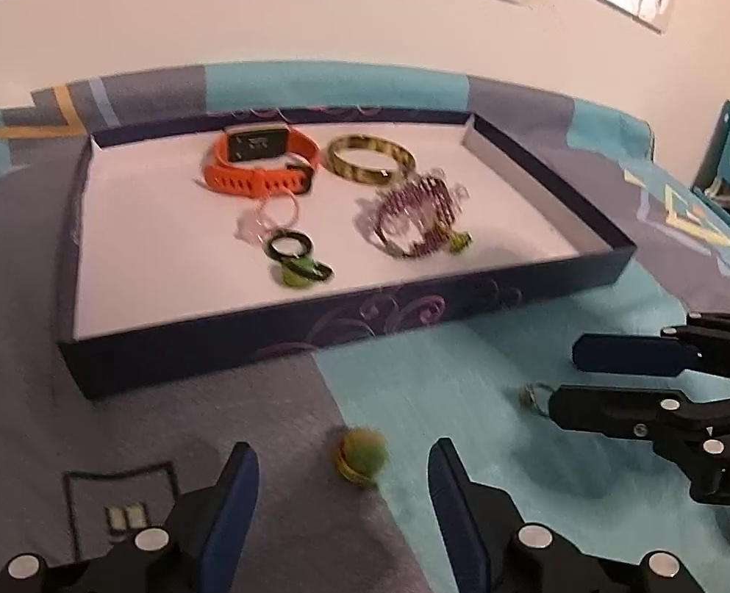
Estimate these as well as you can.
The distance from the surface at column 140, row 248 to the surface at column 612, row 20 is 23.0 in.
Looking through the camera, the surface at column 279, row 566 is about 4.5 in away.
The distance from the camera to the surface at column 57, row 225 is 8.2 in.
